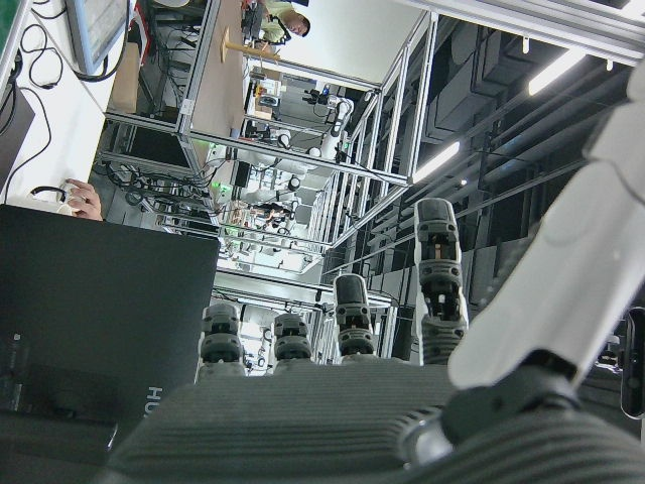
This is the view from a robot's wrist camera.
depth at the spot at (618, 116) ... 7.2cm
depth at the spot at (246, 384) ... 8.5cm
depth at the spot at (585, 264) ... 6.6cm
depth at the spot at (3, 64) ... 31.0cm
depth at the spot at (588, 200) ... 6.9cm
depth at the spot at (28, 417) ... 55.5cm
